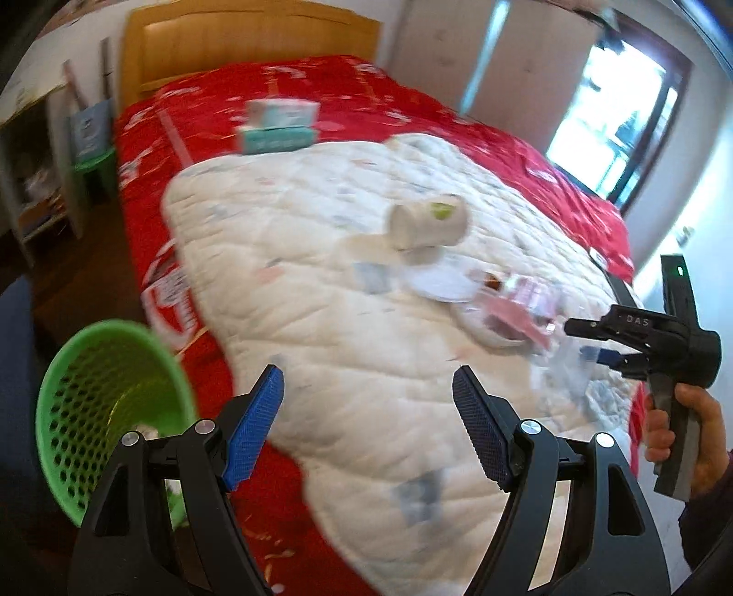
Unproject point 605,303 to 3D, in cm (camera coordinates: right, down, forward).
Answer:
(41.4, 1.3, 36.4)

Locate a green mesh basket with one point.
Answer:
(92, 399)

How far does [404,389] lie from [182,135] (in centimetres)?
68.4

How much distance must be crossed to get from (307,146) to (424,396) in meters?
0.518

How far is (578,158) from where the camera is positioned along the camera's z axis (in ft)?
5.659

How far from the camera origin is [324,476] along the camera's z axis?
6.62 inches

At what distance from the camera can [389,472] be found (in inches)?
6.37

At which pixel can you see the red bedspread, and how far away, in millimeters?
[151, 220], 367 millimeters

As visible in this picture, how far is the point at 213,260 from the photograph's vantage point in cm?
24.9

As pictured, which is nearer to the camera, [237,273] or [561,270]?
[237,273]

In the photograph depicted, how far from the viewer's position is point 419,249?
34.1 cm

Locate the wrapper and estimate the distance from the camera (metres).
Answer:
(518, 311), 0.257 metres

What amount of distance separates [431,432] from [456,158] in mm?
739

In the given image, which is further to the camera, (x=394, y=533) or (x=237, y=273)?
(x=237, y=273)

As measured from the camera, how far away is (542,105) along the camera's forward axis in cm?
128.9

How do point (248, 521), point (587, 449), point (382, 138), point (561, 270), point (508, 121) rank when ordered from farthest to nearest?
point (508, 121) → point (382, 138) → point (561, 270) → point (248, 521) → point (587, 449)

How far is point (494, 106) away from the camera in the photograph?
1532mm

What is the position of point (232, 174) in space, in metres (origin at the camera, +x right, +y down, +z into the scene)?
(-0.203, -0.181, 0.358)

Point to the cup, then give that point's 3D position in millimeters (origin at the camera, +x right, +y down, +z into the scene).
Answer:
(429, 224), at (66, -78, 298)

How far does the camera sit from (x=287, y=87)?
3.243 ft

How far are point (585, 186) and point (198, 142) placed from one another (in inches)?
105.60
